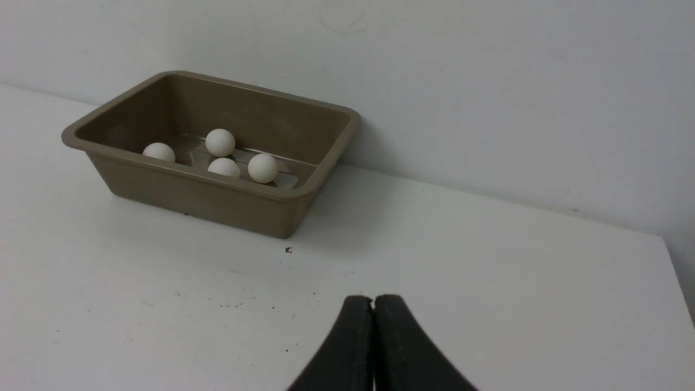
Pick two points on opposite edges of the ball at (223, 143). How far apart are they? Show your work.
Actual size ≈ 4.0 cm
Edges: (205, 143), (235, 143)
Size in the image = 235 - 205 = 30 px
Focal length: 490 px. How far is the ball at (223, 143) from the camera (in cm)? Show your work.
Depth = focal length × actual size / size in the image = 490 × 4.0 / 30 = 65.3 cm
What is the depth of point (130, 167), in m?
0.55
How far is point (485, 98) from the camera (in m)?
0.62
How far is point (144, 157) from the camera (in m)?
0.53
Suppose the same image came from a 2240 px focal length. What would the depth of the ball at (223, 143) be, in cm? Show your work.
Depth = focal length × actual size / size in the image = 2240 × 4.0 / 30 = 298.7 cm
